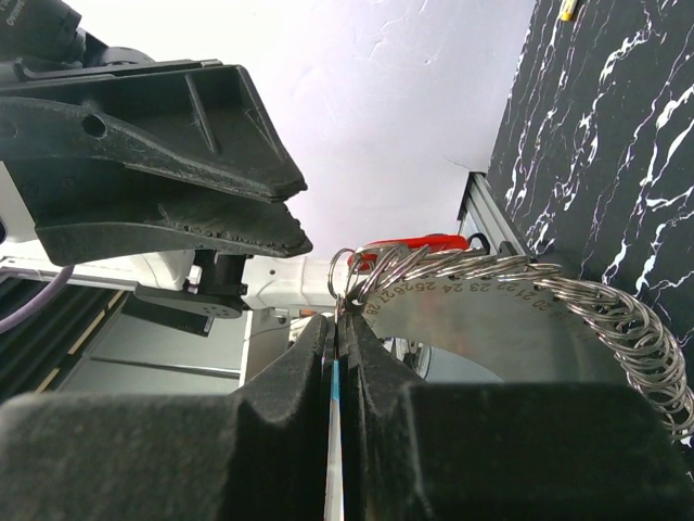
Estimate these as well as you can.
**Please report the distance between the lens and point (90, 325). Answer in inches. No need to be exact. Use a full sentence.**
The camera is separated from point (90, 325) by 132 inches.

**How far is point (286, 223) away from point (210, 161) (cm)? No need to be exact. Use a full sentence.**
The segment joining point (286, 223) and point (210, 161) has a length of 4 centimeters.

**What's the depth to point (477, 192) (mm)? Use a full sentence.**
Point (477, 192) sits 741 millimeters from the camera.

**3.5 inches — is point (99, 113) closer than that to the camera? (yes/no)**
no

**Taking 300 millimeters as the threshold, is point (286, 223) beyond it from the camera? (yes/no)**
no

